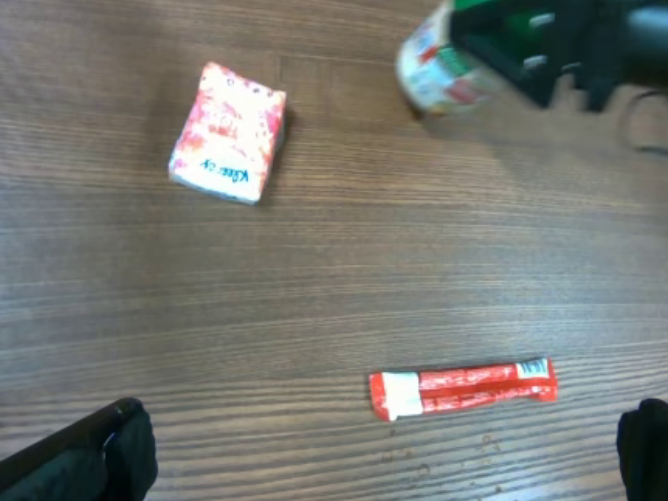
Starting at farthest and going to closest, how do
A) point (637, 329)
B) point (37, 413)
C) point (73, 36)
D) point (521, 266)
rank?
point (637, 329), point (521, 266), point (73, 36), point (37, 413)

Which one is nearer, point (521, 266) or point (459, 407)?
point (459, 407)

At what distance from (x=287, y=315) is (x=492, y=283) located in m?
0.162

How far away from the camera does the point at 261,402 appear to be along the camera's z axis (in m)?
0.327

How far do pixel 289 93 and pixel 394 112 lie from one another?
0.261 feet

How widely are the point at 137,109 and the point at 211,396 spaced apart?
0.183 m

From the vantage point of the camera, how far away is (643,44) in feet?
0.785

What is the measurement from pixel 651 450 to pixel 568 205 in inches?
14.51

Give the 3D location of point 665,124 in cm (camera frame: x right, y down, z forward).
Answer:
(32.9, -12.5, 46.0)

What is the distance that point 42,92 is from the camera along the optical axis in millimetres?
314

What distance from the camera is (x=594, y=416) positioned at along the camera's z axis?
398 millimetres

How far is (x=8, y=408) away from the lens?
29.2cm

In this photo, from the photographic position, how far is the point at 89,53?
323mm

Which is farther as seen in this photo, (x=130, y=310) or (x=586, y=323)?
(x=586, y=323)

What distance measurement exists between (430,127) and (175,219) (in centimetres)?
19.7

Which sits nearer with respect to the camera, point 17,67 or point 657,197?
point 17,67

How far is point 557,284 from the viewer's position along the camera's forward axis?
1.317 feet

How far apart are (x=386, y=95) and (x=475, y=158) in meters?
0.086

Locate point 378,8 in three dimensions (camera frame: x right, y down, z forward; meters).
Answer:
(0.035, -0.186, 0.383)

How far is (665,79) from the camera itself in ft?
0.818

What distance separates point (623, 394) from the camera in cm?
40.9

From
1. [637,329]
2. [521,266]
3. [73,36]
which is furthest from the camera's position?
[637,329]

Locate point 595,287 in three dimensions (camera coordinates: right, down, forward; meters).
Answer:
(0.228, 0.033, 0.413)
